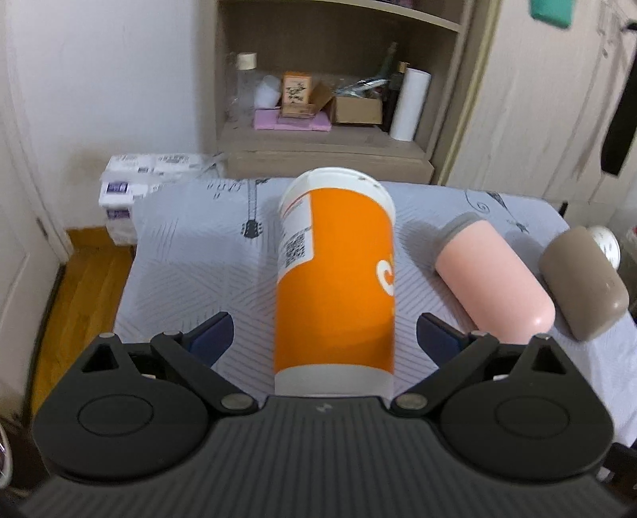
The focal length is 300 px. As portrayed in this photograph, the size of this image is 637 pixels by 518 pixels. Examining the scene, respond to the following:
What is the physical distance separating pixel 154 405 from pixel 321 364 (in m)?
0.078

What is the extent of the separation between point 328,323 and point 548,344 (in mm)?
92

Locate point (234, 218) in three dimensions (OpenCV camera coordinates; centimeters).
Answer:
(-7.9, -2.4, 26.2)

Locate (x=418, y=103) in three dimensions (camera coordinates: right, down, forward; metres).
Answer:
(0.221, -0.322, 0.596)

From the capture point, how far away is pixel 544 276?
24.9 cm

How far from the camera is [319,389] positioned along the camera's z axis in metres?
0.114

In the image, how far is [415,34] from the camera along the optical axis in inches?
22.49

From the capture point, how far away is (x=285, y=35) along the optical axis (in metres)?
0.616

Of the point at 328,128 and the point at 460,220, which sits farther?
the point at 328,128

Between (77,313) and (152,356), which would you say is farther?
(77,313)

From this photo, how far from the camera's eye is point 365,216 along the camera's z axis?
0.173m

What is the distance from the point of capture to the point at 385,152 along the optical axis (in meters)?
0.610

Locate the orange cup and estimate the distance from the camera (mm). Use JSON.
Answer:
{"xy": [337, 275], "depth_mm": 145}

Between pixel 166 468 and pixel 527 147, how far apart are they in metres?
0.794

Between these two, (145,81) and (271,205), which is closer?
(271,205)

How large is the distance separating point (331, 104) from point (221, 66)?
0.901 ft

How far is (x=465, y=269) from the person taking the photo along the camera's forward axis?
20.3 centimetres

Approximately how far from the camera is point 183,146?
84.9 cm
